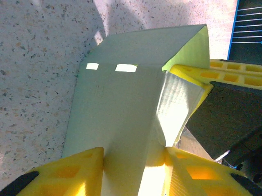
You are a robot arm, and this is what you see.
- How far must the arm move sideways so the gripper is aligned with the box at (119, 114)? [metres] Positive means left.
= 0.008
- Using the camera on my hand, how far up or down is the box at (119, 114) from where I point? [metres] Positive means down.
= -0.021
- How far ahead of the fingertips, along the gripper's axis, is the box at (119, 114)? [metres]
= 0.012
